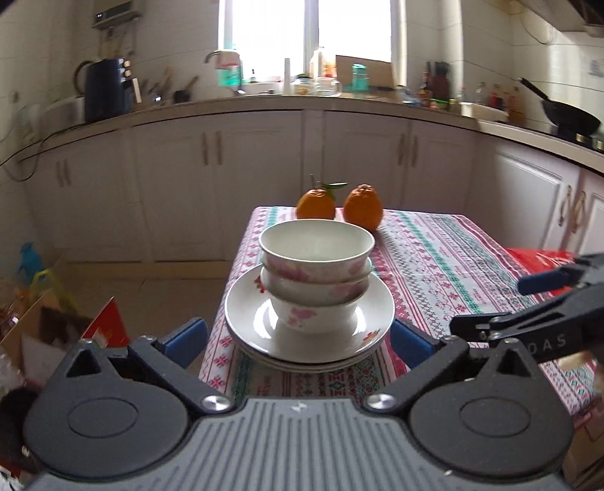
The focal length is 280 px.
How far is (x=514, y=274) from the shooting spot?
41.6 cm

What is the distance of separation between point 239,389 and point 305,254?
15.5 centimetres

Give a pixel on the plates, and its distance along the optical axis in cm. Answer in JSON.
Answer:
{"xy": [309, 332], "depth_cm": 26.2}

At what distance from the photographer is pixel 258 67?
1362 mm

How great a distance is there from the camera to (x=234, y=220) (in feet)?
4.003

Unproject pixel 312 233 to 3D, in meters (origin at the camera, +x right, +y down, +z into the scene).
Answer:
(0.014, -0.022, 0.304)

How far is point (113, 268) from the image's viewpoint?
50.63 inches

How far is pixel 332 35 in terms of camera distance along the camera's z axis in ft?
4.248

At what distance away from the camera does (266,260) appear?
9.40 inches

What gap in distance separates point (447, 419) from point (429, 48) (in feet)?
6.310

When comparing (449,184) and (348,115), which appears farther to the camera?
(449,184)

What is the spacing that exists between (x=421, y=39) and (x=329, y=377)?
186.6cm

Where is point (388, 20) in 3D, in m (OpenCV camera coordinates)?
(0.556, -1.454, 1.235)

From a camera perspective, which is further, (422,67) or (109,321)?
(422,67)

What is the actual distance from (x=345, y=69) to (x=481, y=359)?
1591 millimetres

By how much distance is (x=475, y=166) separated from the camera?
3.653ft

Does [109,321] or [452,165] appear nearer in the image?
[109,321]

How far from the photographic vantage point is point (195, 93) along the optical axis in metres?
1.320

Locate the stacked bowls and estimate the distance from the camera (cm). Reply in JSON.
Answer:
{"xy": [316, 272], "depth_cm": 22.4}
